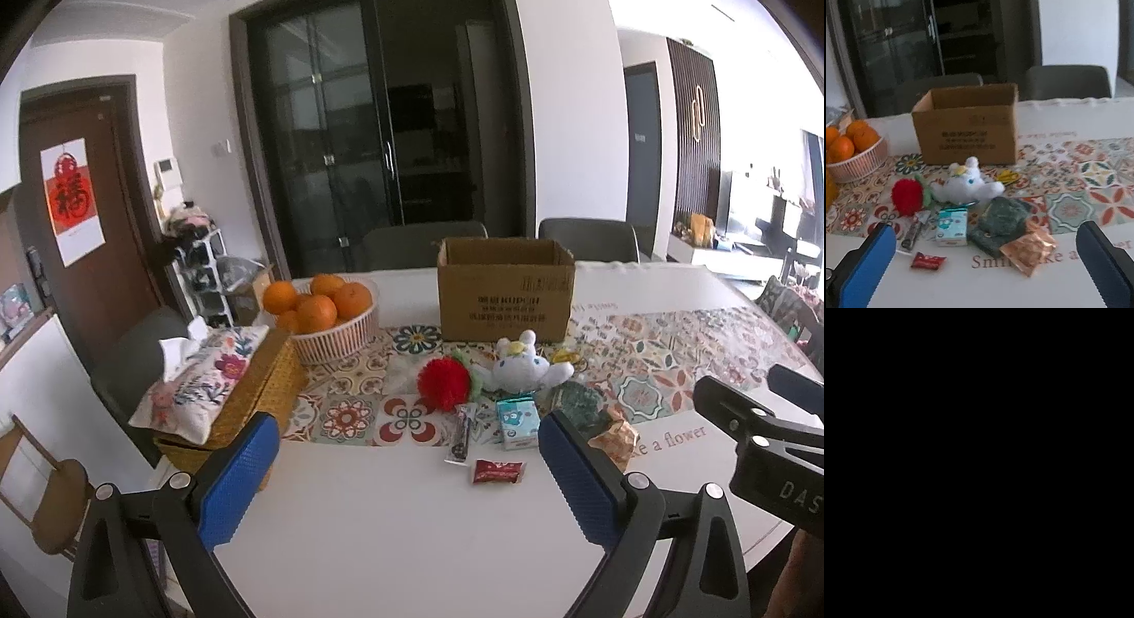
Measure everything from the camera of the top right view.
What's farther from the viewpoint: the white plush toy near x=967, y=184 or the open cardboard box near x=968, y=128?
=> The open cardboard box is further.
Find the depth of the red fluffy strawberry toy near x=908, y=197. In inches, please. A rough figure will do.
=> The depth is 17 inches.
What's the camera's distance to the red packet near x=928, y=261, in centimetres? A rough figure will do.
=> I'd say 35 centimetres.
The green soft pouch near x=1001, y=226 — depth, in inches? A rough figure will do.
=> Its depth is about 15 inches.
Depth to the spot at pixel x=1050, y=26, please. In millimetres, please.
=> It's about 1395 millimetres away.
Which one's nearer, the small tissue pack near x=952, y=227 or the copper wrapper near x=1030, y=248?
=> Pretty sure it's the copper wrapper.
